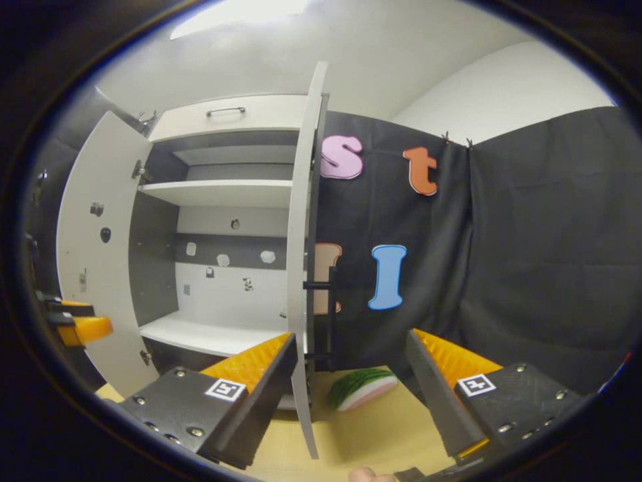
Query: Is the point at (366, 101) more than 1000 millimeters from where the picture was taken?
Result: yep
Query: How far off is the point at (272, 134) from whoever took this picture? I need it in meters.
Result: Approximately 0.470 meters.
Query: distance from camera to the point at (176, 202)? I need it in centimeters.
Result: 61.2 centimeters or so.
